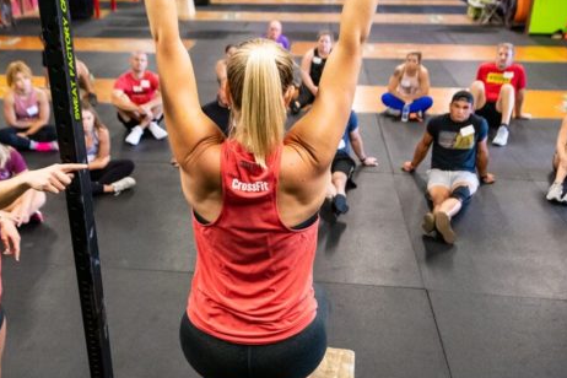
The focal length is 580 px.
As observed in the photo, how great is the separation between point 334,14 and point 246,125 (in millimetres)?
14141

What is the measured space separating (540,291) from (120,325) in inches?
110

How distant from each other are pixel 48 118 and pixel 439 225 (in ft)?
15.1

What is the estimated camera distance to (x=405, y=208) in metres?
5.16

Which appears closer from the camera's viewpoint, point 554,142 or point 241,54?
point 241,54

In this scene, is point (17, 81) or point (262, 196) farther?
point (17, 81)

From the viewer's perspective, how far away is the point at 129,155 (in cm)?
628

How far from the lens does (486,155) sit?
532 cm

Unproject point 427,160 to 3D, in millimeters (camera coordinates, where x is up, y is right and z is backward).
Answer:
(305, 1519, -6197)

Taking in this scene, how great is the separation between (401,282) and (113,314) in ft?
6.42

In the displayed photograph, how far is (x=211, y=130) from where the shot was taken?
153 centimetres

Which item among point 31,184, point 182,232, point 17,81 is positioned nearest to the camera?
point 31,184

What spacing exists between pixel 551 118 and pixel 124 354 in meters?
6.24

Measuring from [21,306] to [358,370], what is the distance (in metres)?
2.18

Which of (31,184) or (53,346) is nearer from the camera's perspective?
(31,184)

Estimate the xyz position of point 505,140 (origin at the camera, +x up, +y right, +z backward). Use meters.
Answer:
(0.54, 2.47, -6.60)

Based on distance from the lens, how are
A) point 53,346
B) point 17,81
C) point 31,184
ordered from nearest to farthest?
point 31,184 < point 53,346 < point 17,81

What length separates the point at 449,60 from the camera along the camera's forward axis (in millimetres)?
10299

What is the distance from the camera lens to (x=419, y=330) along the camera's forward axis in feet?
11.7

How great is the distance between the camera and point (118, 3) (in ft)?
53.1

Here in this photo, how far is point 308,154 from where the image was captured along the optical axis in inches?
59.2

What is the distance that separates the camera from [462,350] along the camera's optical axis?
341cm

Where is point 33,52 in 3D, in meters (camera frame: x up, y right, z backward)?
(2.58, -4.71, -10.69)
